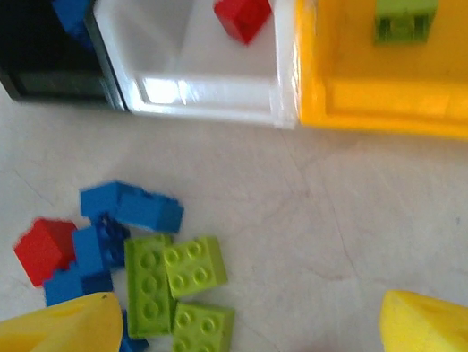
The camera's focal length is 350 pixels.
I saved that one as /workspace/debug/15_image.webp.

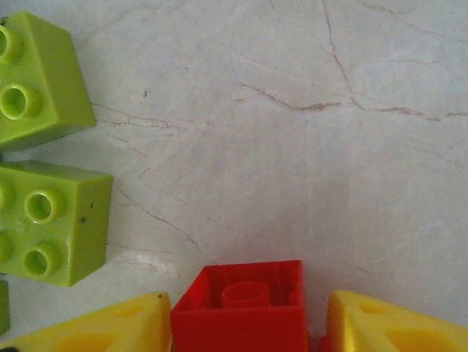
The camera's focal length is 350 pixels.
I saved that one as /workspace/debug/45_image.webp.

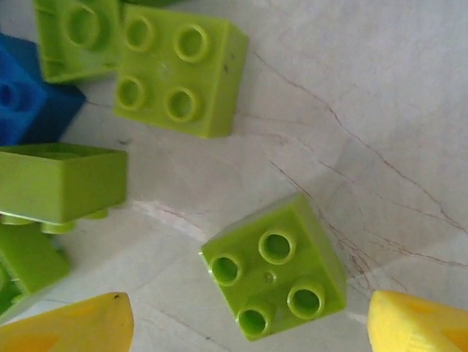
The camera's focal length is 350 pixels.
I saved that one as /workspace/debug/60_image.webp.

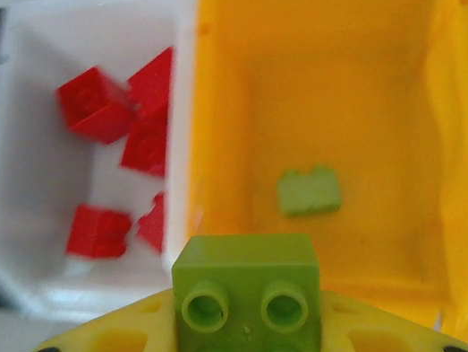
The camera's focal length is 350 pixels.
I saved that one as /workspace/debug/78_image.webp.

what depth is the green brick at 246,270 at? 72 mm.
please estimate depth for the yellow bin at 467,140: 128 mm.
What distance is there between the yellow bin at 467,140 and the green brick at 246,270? 107 mm.
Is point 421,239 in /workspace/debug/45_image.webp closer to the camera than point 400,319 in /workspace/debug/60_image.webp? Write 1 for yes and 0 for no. 0
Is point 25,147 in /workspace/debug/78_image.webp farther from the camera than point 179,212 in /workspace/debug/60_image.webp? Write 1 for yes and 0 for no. 1
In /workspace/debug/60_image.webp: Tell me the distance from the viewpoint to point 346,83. 101 mm.
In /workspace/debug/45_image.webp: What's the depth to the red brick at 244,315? 79 mm.
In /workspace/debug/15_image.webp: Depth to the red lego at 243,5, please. 229 mm.
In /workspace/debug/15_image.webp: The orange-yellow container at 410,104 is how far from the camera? 179 mm.
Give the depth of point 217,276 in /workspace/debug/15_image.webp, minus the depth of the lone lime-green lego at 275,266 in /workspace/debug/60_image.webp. 120 mm.
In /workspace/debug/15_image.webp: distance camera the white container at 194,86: 223 mm.
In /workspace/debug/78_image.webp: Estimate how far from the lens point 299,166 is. 218 mm.
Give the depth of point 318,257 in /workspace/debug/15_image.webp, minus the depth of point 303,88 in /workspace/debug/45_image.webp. 110 mm.
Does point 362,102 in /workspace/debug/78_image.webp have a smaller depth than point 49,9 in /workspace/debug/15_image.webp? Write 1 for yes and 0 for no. 1
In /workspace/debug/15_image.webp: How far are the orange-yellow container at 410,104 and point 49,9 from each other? 297 mm.
